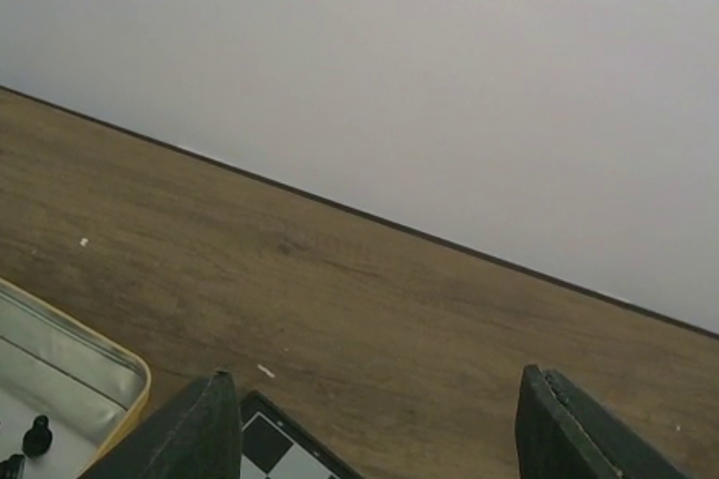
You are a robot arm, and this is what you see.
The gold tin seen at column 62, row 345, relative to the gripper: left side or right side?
left
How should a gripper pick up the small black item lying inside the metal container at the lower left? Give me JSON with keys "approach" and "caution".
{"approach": "come down from above with the jaws open just wider than the item, then close gently around its body", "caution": "keep the fingers clear of the container's raised walls and the other dark item beside it"}
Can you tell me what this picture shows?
A gripper's two dark fingers reach over a brown wood-grain surface with a gold-rimmed metal container holding small black items at the lower left, part of a black-and-white checkered board at the bottom, and a plain pale wall behind.
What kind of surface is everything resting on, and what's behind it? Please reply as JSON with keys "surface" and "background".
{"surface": "brown wood-grain tabletop or floor", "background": "plain pale grey wall or panel"}
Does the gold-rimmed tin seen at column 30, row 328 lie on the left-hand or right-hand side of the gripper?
left
